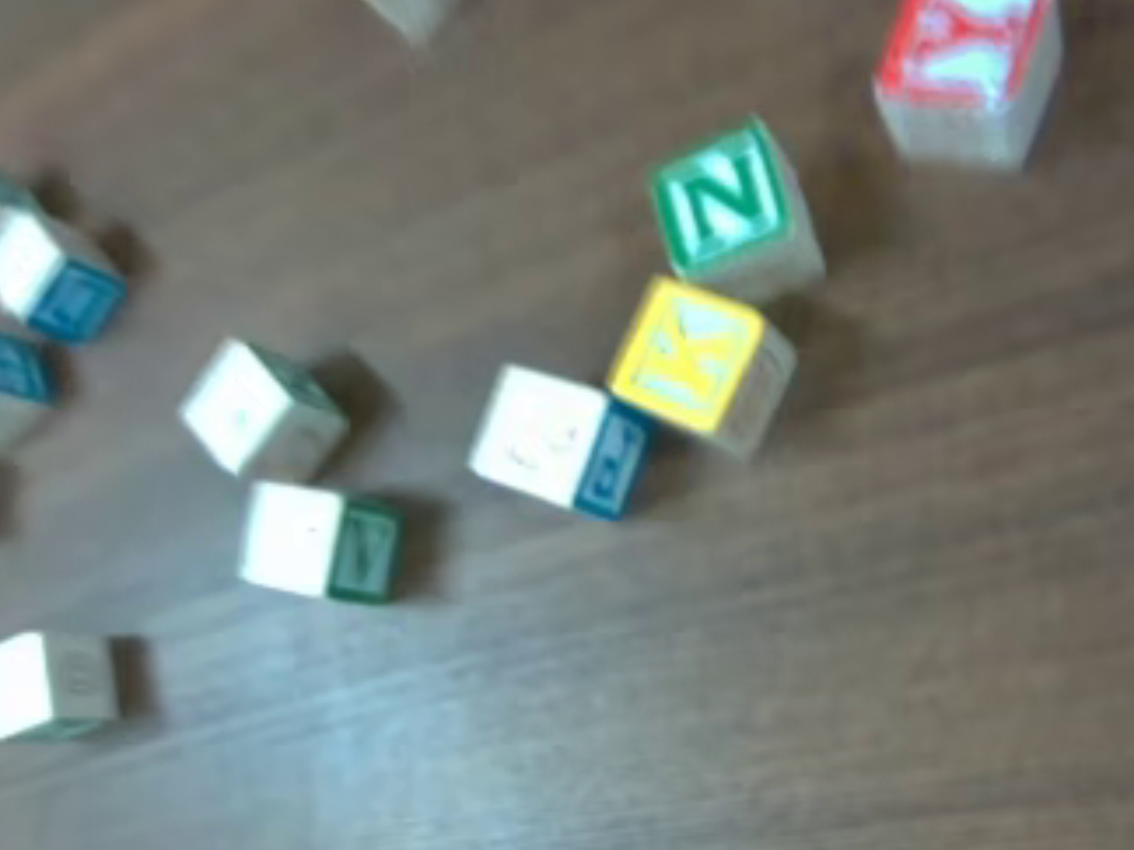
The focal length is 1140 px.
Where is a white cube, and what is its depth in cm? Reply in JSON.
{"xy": [47, 673], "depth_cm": 36.8}
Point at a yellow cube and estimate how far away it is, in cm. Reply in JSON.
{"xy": [708, 362], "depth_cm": 26.6}
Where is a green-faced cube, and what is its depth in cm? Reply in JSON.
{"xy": [733, 204], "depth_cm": 26.7}
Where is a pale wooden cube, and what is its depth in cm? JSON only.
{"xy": [264, 418], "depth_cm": 33.1}
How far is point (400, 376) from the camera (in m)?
0.35
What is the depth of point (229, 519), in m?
0.37
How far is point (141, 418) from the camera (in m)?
0.40
